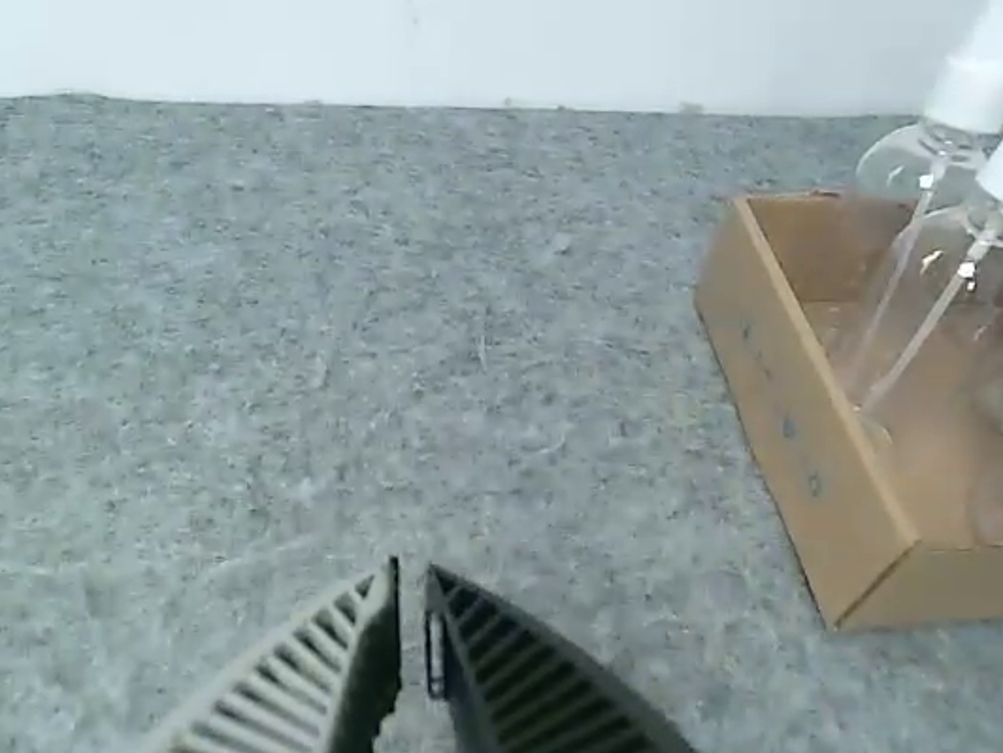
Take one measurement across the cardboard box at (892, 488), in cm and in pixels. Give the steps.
Actual size ~ 17.3 cm
Opposite edges: (709, 254), (993, 617)
Size in the image = sqrt((993 - 709)**2 + (617 - 254)**2) = 461 px
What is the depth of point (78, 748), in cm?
22.3
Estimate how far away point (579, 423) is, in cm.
31.4
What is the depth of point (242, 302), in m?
0.34
